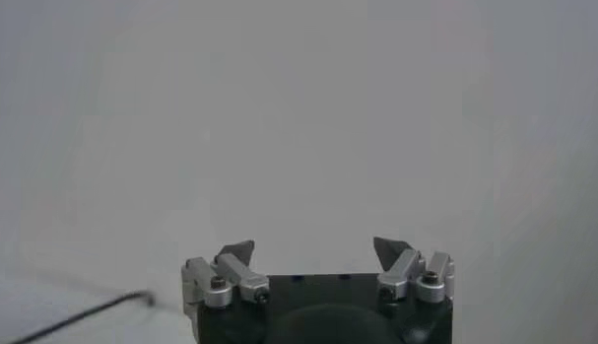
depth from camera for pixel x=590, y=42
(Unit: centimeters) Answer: I'd say 35.2 centimeters.
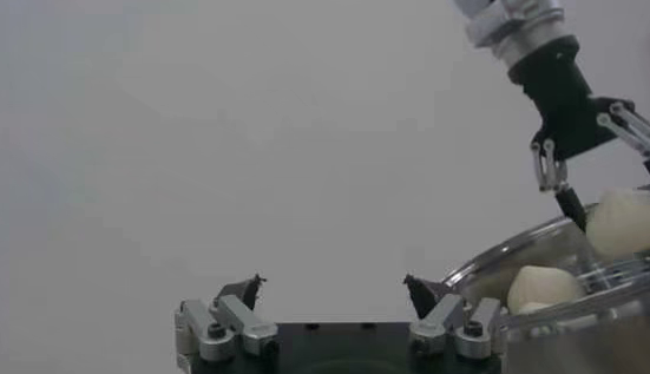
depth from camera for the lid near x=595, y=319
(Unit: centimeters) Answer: I'd say 23.4 centimeters.
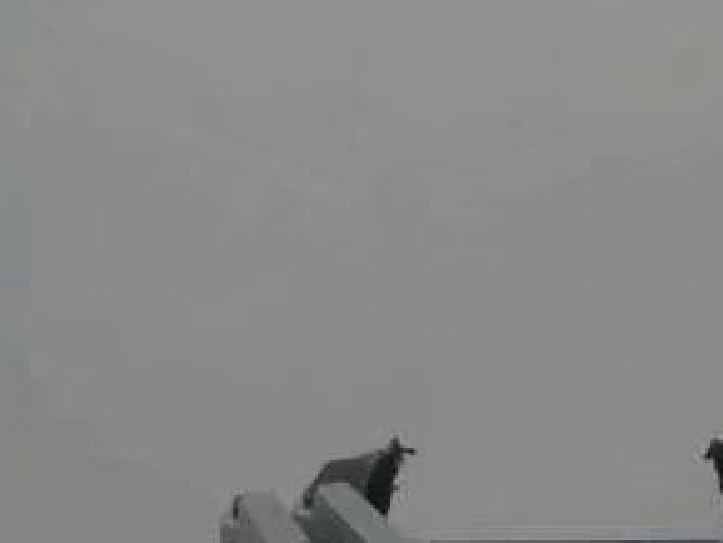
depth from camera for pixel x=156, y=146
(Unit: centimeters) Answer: I'd say 71.0 centimeters.
